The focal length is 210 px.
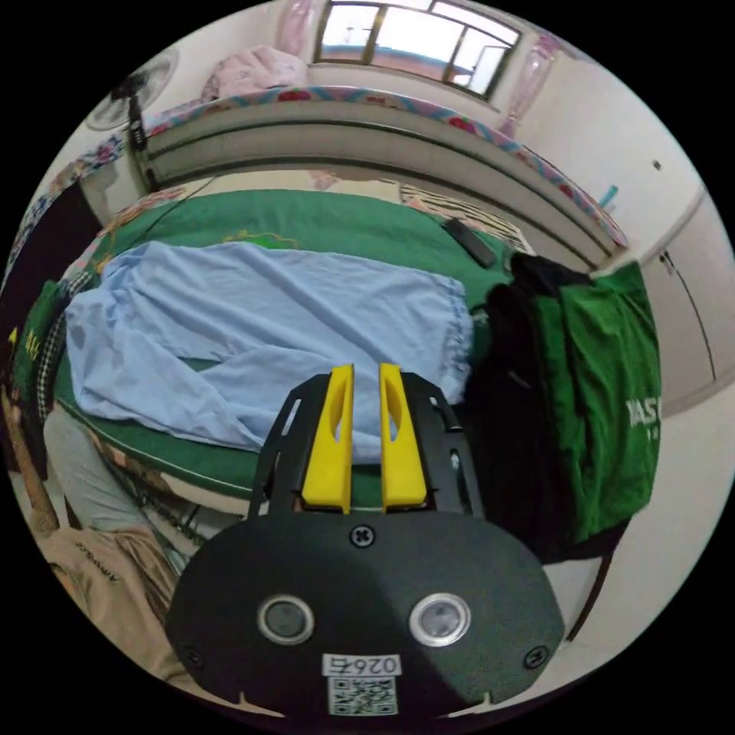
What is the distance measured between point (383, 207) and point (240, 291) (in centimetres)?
58.1

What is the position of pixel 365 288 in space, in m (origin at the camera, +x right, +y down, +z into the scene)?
(-0.008, -0.209, 0.504)

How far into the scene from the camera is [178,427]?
0.328 m

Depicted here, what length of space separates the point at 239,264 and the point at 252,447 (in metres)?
0.458

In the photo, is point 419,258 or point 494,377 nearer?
point 494,377

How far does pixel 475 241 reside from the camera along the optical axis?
0.650m

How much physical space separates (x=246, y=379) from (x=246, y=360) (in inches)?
1.61

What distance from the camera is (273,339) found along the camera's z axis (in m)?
0.426

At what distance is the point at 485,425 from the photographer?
15.48 inches

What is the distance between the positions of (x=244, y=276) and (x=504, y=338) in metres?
0.598

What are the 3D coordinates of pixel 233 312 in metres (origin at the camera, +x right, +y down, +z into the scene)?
(-0.305, -0.138, 0.421)

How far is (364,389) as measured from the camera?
40.4 cm

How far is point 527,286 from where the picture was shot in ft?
1.146

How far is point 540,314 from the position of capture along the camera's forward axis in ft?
0.930

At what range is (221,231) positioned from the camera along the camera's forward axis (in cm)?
52.8

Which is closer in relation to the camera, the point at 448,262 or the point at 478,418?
the point at 478,418

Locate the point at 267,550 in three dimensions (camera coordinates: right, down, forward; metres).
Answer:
(-0.026, 0.045, 0.040)

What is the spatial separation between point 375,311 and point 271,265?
288 mm

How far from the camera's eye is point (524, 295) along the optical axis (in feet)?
1.036

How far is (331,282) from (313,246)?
0.176m
